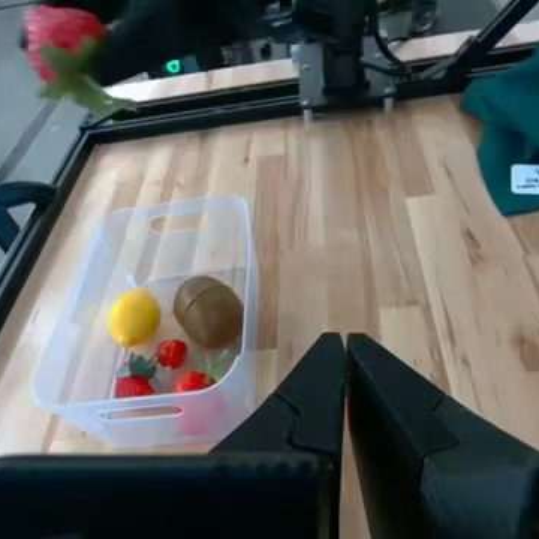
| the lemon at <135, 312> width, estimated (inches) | 1.7 |
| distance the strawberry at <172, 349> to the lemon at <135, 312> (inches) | 1.9 |
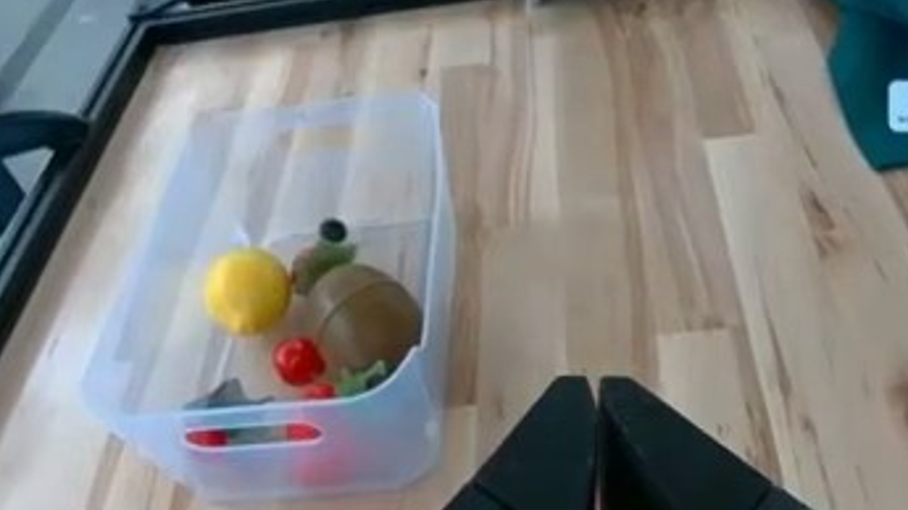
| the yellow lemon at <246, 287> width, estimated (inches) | 1.7 |
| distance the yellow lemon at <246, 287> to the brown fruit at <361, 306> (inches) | 2.7 |
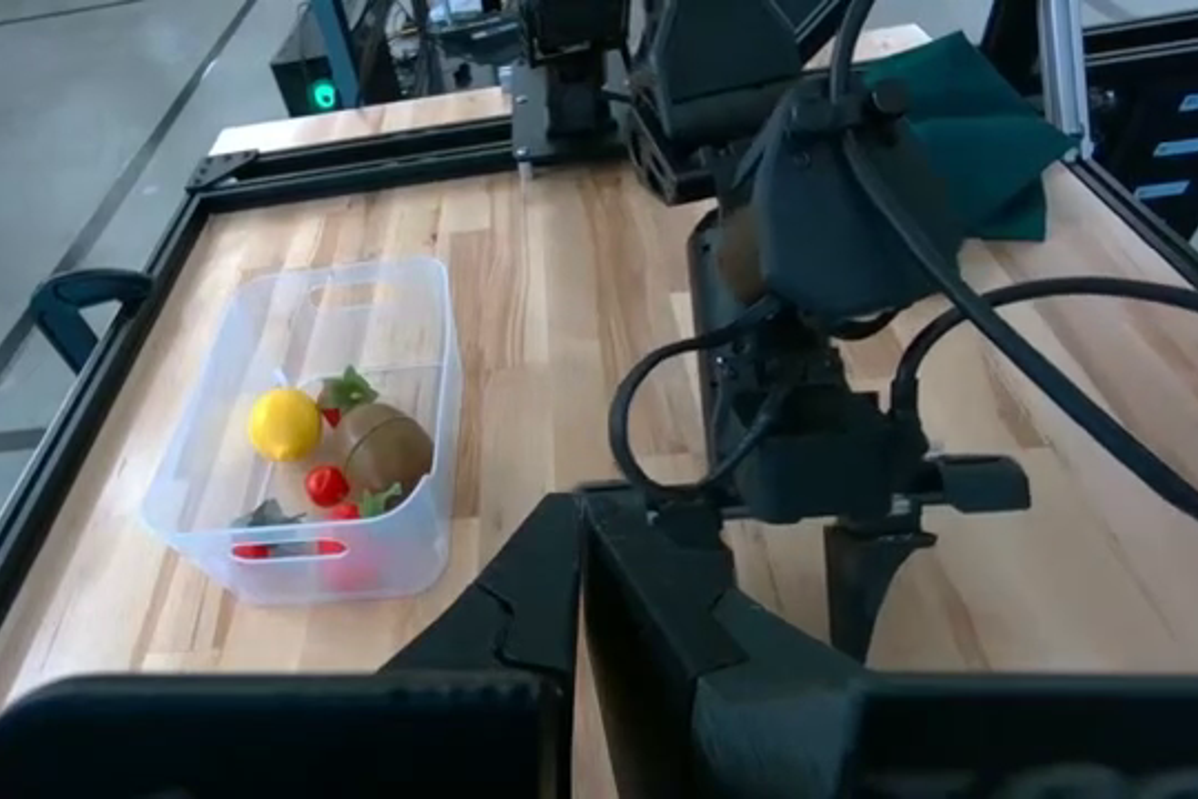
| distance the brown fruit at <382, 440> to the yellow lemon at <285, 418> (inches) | 2.6 |
